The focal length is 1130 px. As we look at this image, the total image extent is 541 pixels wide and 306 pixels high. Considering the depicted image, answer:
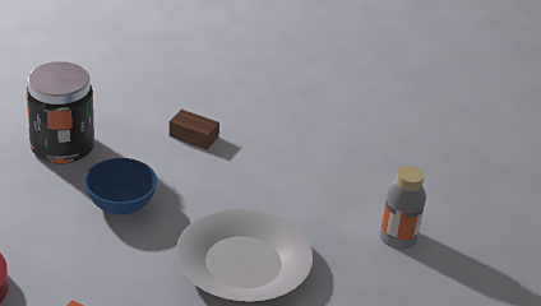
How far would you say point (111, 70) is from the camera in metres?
1.571

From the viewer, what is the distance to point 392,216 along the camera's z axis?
129.5 centimetres

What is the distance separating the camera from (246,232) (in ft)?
4.305

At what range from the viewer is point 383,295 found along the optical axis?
125.6 cm

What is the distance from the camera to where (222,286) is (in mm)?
1236

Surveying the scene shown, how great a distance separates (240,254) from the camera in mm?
1285

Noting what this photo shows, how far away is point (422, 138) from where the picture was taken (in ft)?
4.909
